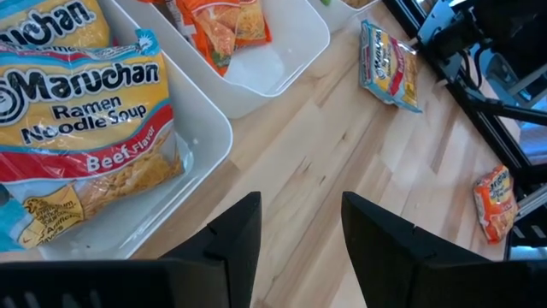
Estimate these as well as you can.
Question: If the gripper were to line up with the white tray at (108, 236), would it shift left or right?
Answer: left

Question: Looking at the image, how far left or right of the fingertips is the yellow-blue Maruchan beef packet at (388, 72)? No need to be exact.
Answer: right: 7 in

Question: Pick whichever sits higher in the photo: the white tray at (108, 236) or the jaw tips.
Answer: the jaw tips

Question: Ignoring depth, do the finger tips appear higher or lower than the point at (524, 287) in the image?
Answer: higher

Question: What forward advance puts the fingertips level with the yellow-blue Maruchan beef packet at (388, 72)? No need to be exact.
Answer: 14 in

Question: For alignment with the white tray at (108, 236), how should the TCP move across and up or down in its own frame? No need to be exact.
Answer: left: 6 in / down: 3 in

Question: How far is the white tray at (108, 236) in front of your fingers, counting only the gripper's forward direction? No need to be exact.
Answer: 4 in

